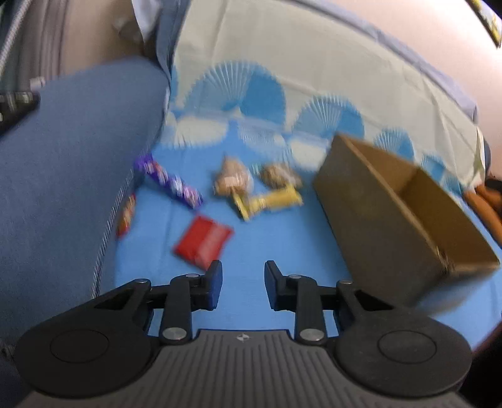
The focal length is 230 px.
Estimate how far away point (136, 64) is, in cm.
38.9
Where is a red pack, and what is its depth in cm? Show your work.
Pixel: (201, 244)
Endpoints: (186, 231), (220, 251)
Apparent size = √((220 - 186)² + (251 - 231)²) = 39 px
True size ≈ 4.8 cm
Distance = focal length × true size / apparent size = 230 × 4.8 / 39 = 28.3 cm
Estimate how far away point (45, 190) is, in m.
0.106
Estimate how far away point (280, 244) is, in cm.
32.3
